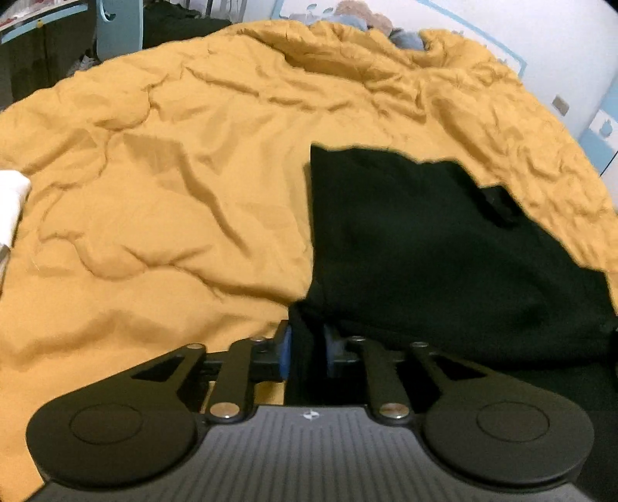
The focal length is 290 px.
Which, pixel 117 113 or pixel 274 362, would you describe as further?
pixel 117 113

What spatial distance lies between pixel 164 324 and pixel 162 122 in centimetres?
24.1

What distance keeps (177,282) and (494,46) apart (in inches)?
80.28

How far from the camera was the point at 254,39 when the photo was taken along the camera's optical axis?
1.744ft

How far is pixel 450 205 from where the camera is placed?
301mm

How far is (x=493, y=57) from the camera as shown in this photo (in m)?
0.810

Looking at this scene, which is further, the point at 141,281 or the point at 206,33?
the point at 206,33

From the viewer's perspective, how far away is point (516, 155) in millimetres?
498

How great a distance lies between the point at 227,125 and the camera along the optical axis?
27.5cm

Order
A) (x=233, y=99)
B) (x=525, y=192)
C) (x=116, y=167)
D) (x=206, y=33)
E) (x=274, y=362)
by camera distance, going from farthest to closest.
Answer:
1. (x=206, y=33)
2. (x=525, y=192)
3. (x=233, y=99)
4. (x=116, y=167)
5. (x=274, y=362)

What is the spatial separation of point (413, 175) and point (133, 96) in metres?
0.361

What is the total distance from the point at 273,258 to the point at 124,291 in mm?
103

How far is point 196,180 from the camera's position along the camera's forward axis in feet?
0.714

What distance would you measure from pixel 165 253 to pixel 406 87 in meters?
0.619

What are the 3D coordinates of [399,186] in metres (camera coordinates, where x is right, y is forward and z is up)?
(0.091, 0.275, 0.072)

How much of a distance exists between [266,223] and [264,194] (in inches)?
1.34

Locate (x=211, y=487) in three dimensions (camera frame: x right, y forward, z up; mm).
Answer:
(-17, 36, -40)

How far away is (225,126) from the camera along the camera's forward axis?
27.2 centimetres

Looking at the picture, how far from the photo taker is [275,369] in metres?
0.095

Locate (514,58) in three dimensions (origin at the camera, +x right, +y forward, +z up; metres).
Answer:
(1.301, 1.124, 1.268)

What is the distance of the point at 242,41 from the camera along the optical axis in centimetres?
49.6

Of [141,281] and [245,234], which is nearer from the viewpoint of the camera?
[141,281]

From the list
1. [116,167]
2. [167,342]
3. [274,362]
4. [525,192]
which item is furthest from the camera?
[525,192]
